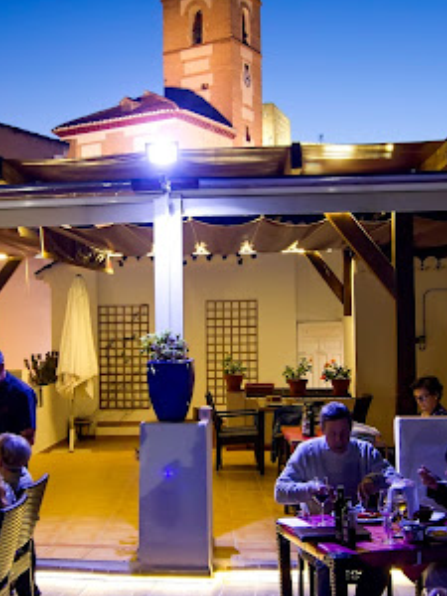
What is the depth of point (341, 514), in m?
4.262
